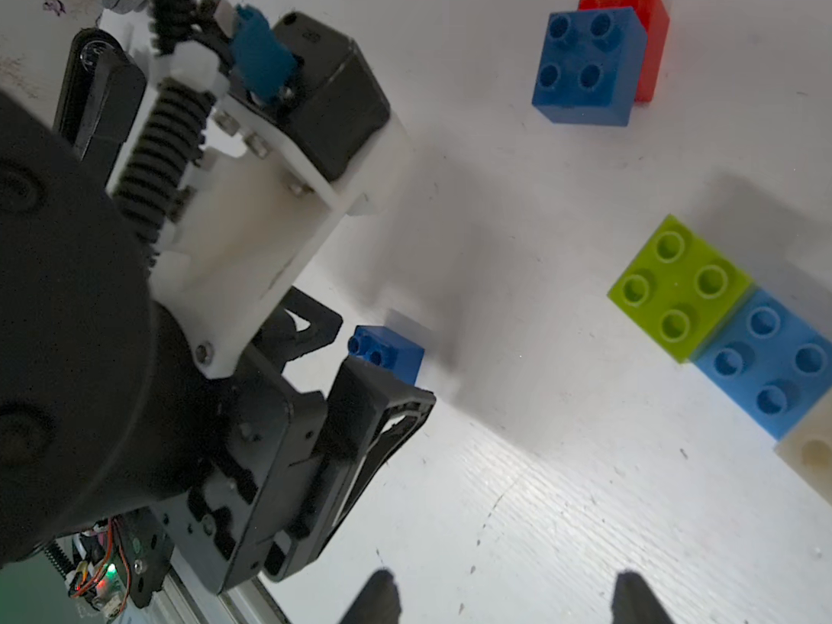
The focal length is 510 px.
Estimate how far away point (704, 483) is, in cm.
18.5
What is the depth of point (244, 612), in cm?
31.6
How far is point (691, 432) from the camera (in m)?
0.188
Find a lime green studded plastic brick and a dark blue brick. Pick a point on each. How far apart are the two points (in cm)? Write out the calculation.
Lime green studded plastic brick: pixel (682, 288), depth ≈ 15.8 cm
Dark blue brick: pixel (594, 43), depth ≈ 17.5 cm
Offset in the image plane ≈ 8.2 cm
Depth offset = 17.5 - 15.8 = 1.7 cm
Distance = sqrt(offset in the image plane^2 + depth offset^2) = sqrt(8.2^2 + 1.7^2) = 8.4 cm
